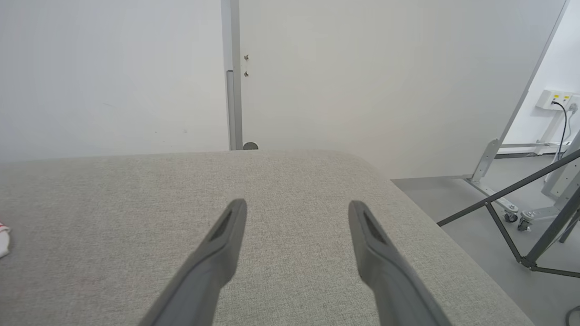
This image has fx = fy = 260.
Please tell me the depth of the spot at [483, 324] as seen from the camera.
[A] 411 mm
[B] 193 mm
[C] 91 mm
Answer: B
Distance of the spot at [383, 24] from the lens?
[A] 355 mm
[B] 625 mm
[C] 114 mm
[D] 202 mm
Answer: B
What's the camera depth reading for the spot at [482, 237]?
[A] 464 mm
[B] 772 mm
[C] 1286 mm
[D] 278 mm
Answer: B
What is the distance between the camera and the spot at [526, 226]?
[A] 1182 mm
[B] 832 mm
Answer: B
